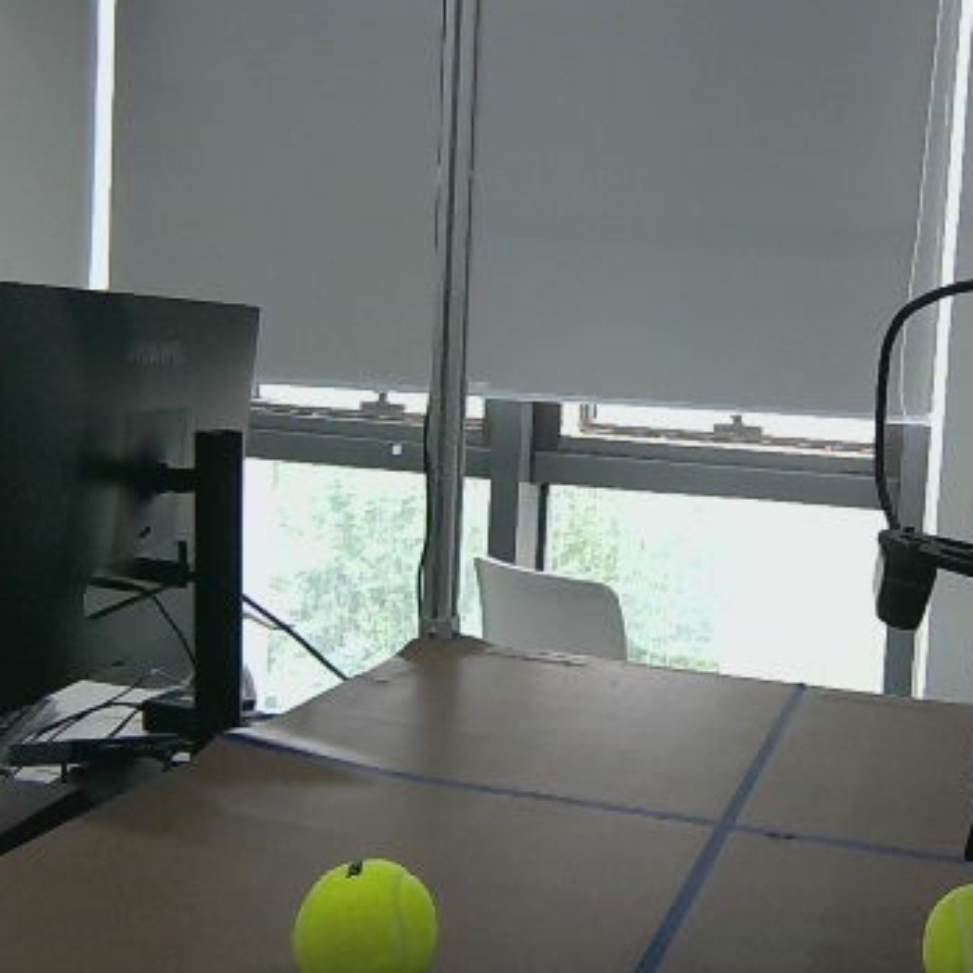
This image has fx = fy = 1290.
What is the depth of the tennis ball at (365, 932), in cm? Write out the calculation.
Physical span ≈ 6.8 cm
Opposite edges: (294, 932), (436, 932)
Apparent span = 436 − 294 = 142 px
Distance from the camera = focal length × physical span ÷ apparent span = 1290 × 6.8 ÷ 142 = 61.8 cm
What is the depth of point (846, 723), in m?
1.15
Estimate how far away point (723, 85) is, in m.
2.38
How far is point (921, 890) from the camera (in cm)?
80.6
